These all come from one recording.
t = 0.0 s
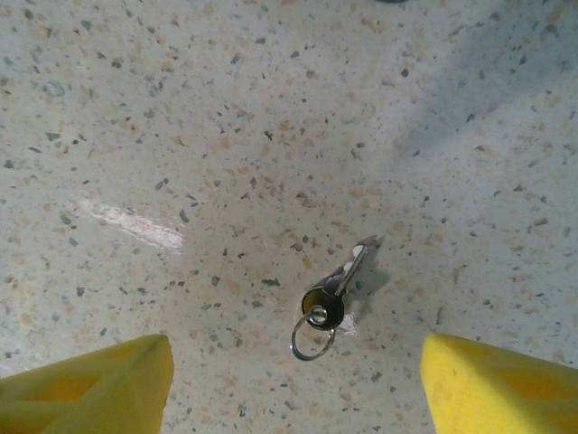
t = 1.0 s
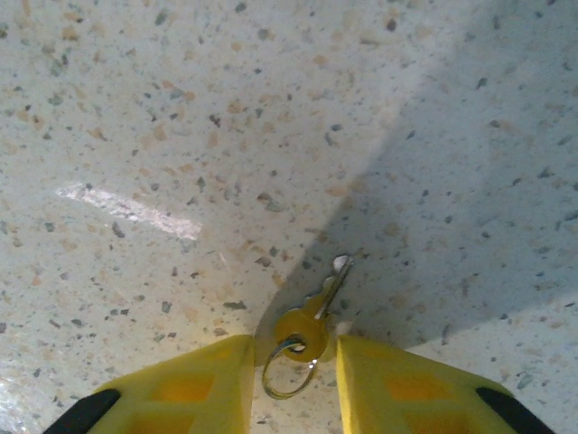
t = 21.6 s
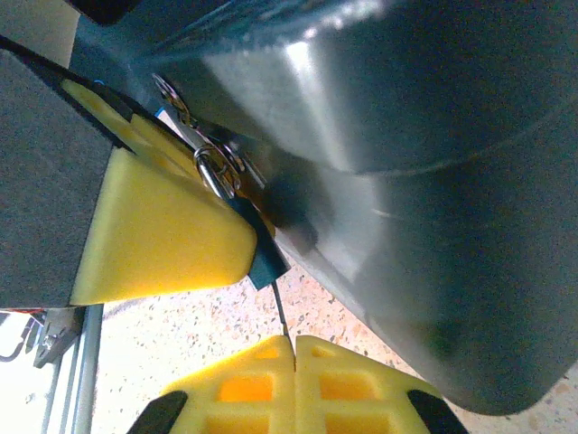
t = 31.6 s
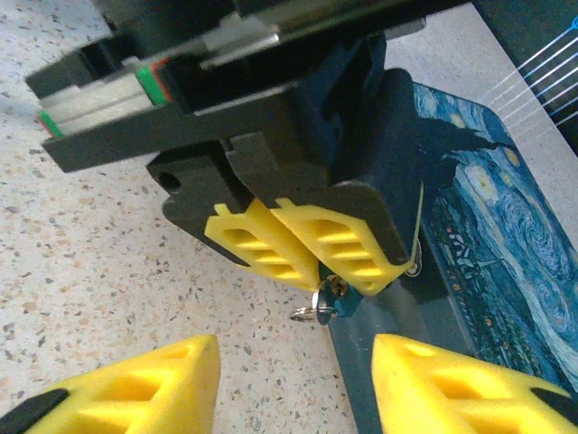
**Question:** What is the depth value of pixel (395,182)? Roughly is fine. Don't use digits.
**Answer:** Seven centimetres

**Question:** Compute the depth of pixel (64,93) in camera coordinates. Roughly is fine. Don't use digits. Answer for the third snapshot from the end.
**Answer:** Eight centimetres

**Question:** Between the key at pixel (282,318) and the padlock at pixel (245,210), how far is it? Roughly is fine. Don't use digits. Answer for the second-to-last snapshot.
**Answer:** Eight centimetres

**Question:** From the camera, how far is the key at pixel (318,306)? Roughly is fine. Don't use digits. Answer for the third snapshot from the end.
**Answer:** Nine centimetres

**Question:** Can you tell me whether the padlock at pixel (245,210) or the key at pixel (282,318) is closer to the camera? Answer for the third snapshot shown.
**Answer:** The padlock

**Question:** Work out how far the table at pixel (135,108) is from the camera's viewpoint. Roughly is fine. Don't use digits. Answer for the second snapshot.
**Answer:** Eight centimetres

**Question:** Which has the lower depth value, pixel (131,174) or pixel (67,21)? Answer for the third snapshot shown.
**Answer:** Pixel (131,174)

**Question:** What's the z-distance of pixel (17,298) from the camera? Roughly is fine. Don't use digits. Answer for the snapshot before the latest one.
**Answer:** Seven centimetres

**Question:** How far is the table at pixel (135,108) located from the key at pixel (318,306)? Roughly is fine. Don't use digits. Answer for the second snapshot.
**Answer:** Six centimetres

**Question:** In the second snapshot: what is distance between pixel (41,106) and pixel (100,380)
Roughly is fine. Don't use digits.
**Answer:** Seven centimetres

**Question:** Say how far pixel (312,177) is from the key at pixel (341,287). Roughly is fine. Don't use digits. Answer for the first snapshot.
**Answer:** Four centimetres

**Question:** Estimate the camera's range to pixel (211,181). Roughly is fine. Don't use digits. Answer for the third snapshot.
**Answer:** Ten centimetres

